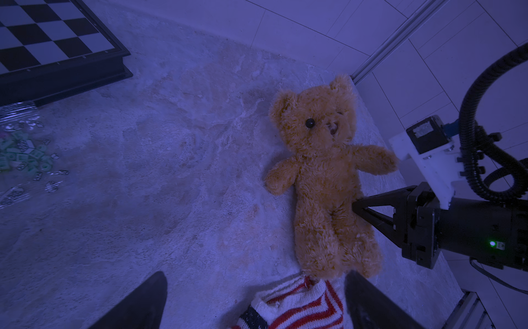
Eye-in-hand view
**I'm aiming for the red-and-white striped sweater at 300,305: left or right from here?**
Right

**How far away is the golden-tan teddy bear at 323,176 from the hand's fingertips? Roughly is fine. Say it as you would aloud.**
Twenty-five centimetres

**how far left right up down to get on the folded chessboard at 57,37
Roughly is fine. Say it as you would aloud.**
Left by twenty-four centimetres, up by thirteen centimetres

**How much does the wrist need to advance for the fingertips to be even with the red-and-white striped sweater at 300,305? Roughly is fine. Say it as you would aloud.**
Ten centimetres

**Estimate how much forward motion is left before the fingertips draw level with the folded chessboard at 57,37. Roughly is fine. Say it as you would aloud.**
Twenty-two centimetres

